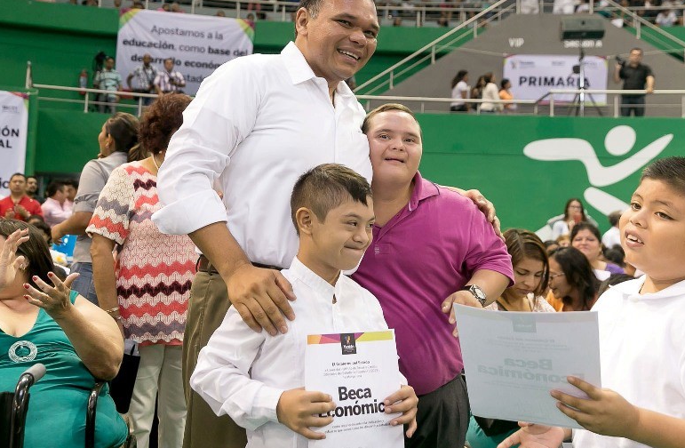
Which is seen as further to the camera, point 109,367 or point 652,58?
point 652,58

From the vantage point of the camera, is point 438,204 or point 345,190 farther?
point 438,204

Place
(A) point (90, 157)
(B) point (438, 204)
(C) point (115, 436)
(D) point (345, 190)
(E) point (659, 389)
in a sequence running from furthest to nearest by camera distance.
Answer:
(A) point (90, 157)
(C) point (115, 436)
(B) point (438, 204)
(D) point (345, 190)
(E) point (659, 389)

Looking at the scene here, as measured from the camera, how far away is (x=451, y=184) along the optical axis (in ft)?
37.1

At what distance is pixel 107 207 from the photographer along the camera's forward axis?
297 centimetres

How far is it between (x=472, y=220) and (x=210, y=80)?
0.81 metres

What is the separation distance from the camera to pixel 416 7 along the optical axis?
577 inches

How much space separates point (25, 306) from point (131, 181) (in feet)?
2.30

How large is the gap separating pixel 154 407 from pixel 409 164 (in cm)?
182

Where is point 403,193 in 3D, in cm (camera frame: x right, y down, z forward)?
(17, -8, 201)

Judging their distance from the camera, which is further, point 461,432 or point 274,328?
point 461,432

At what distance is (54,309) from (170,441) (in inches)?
41.0

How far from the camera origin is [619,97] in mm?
10761

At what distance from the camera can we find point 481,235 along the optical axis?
6.73ft

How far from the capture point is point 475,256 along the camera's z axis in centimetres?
203

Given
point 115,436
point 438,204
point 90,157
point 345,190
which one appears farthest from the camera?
point 90,157

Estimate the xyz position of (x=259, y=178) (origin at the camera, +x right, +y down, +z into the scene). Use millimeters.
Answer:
(-207, -115, 1844)

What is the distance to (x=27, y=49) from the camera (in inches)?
582

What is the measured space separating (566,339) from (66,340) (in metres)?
1.81

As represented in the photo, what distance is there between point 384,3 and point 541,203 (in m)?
7.18

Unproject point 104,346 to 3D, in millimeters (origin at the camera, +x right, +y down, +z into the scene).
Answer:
(-762, 392, 2378)

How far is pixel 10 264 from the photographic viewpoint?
87.6 inches

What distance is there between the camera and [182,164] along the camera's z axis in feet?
5.74
